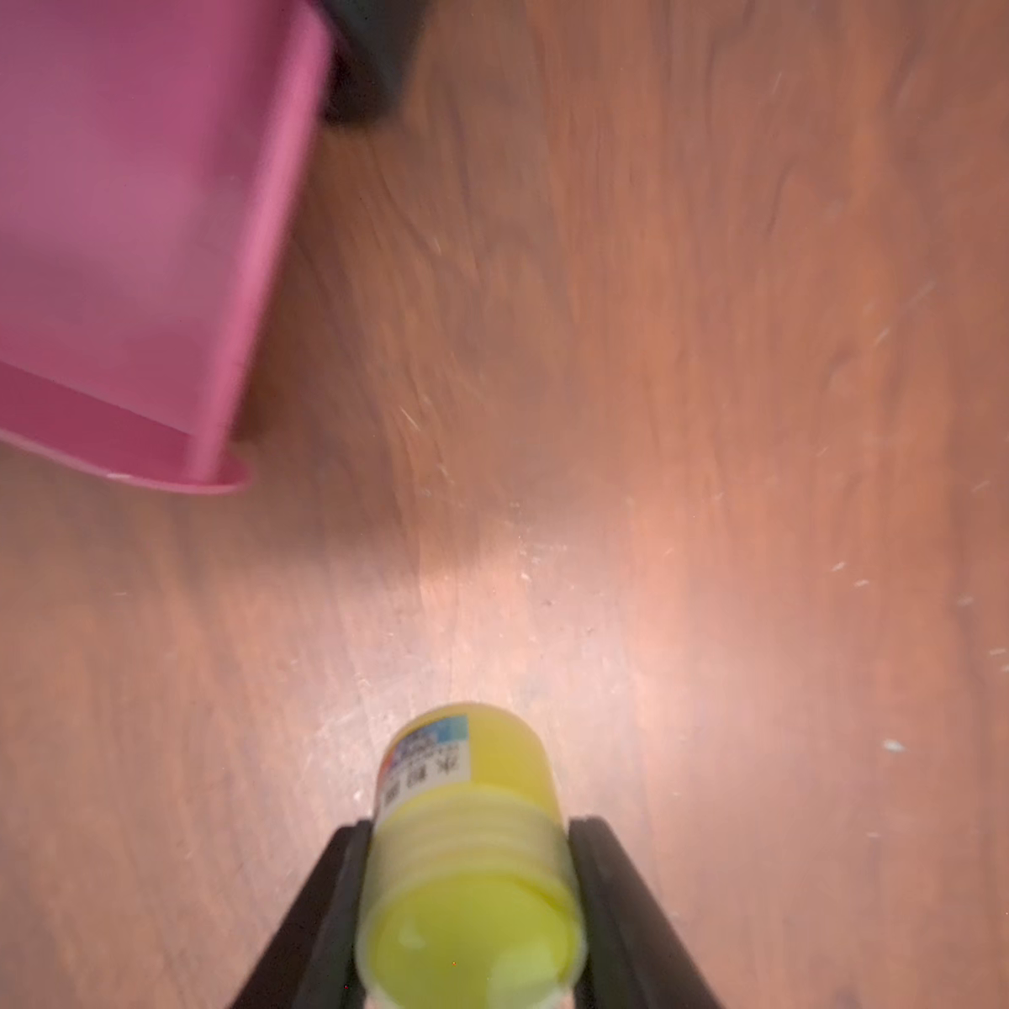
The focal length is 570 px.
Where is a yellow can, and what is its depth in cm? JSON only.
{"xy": [472, 937], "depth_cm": 6.6}
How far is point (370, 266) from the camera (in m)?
0.158
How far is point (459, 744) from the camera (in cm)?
8.5
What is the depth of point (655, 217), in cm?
16.2
